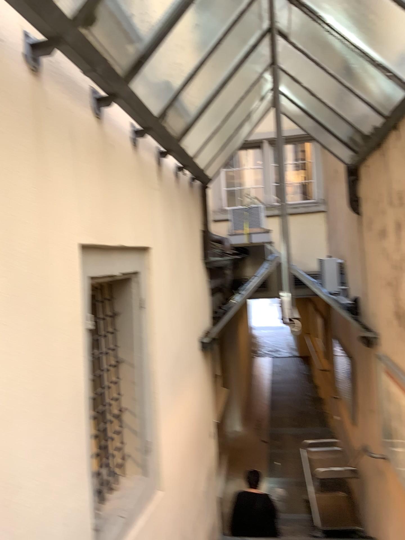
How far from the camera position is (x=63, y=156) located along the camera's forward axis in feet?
6.23

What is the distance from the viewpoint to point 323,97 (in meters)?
3.61

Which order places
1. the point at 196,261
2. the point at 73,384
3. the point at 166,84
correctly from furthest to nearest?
the point at 196,261, the point at 166,84, the point at 73,384

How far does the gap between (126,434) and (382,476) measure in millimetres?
2551

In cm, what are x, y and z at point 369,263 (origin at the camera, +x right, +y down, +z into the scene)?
(164, -5, 446)

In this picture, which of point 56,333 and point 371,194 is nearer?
point 56,333

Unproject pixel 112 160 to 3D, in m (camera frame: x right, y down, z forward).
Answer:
(-0.50, -0.59, 2.46)

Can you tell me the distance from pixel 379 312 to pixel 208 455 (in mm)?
2434

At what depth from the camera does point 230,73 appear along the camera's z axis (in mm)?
3268

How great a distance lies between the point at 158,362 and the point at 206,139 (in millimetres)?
2025

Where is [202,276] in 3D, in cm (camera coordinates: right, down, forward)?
(-1, 9, 498)

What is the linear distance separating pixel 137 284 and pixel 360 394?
2960mm

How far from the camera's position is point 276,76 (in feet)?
12.2

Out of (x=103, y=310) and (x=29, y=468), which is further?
(x=103, y=310)

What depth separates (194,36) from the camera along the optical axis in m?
2.46

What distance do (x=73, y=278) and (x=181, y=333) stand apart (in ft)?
6.98

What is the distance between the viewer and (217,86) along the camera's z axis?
324cm

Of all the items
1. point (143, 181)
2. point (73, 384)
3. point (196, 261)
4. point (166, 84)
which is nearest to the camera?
point (73, 384)

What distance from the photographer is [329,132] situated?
4293 millimetres

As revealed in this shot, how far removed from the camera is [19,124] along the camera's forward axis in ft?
5.15

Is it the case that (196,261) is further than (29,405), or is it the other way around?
(196,261)

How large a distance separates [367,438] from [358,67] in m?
3.54

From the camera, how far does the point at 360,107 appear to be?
10.8 ft
